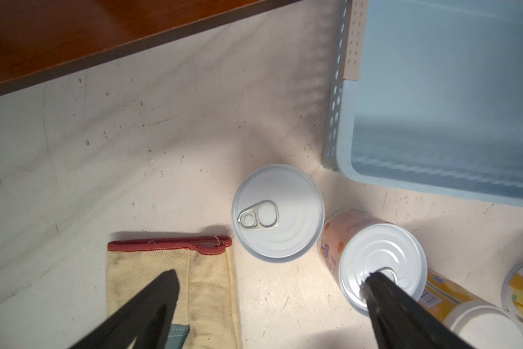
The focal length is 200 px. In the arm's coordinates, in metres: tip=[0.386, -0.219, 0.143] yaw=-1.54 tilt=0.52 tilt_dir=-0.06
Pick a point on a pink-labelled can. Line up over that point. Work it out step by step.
Pink-labelled can: pixel (365, 245)
Spot straight below the gripper: (270, 242)
Error right in the image ≈ 0.079 m
Error up in the image ≈ -0.002 m
Image right, in the arm's axes = (cos(yaw), sin(yaw)) = (cos(-1.54), sin(-1.54)) = (0.031, -1.000)
Image up, in the arm's axes = (-sin(yaw), cos(yaw)) = (1.000, 0.031)
Move = error right · image right + error up · image up = 0.079 · (0.031, -1.000) + (-0.002) · (1.000, 0.031) = (0.000, -0.079) m
New position = tip + move = (0.386, -0.219) + (0.000, -0.079) = (0.386, -0.298) m
Length of the move = √(0.000² + (-0.079)²) = 0.079 m
Lined up before the move (within 0.02 m)? 0.079 ≥ 0.02, so no
